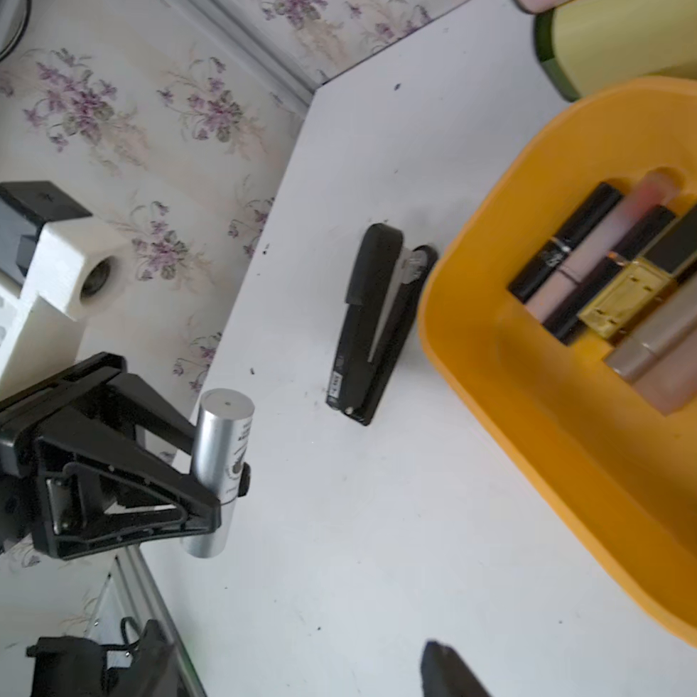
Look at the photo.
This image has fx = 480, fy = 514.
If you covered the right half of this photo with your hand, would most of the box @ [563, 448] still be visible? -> no
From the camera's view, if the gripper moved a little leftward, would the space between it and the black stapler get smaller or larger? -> larger
